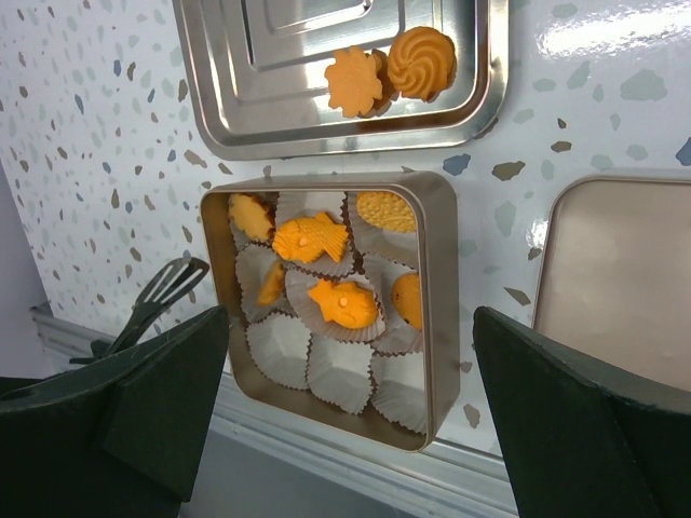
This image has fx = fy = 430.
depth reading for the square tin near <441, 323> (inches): 10.8
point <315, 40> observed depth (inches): 11.6
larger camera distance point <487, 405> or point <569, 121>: point <487, 405>
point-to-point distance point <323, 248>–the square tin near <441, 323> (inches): 4.1
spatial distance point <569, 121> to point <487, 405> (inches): 7.9
